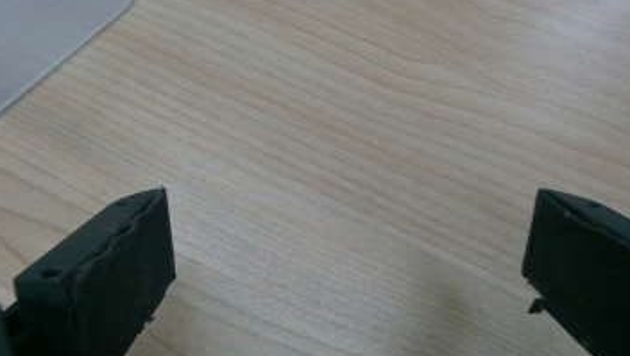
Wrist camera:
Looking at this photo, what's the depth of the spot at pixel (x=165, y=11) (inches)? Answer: about 6.2 in
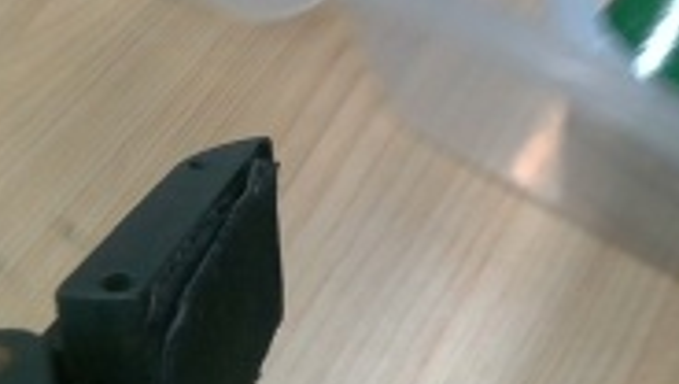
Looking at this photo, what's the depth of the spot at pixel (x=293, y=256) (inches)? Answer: about 9.7 in
